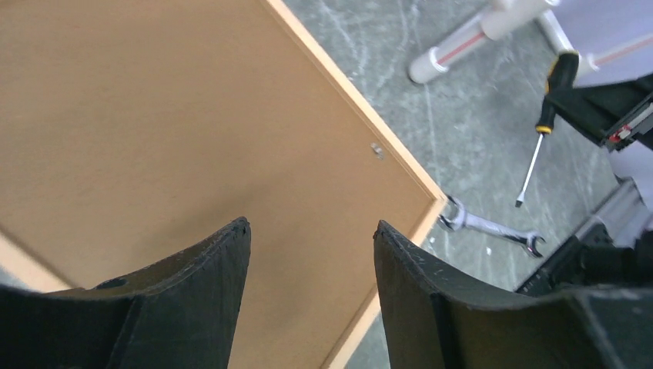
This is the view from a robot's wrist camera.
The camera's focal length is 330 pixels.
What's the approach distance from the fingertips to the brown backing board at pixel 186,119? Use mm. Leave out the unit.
157
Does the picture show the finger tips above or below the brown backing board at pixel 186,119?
below
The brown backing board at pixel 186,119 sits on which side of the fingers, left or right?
left
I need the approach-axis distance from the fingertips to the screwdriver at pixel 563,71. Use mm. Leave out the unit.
282
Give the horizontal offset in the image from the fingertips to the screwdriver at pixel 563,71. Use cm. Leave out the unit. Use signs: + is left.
-29.1
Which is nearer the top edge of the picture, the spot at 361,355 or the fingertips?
the fingertips
